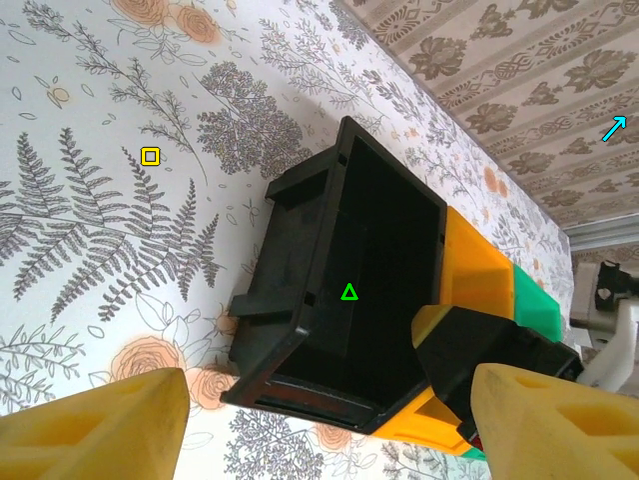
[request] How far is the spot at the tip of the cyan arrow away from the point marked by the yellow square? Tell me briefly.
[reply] Roughly 614 millimetres in a straight line.
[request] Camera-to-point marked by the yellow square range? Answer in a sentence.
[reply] It's roughly 238 millimetres from the lens.
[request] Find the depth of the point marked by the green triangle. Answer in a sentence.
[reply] It's 316 millimetres away.
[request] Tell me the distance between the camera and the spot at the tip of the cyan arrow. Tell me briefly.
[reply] 535 millimetres, roughly.
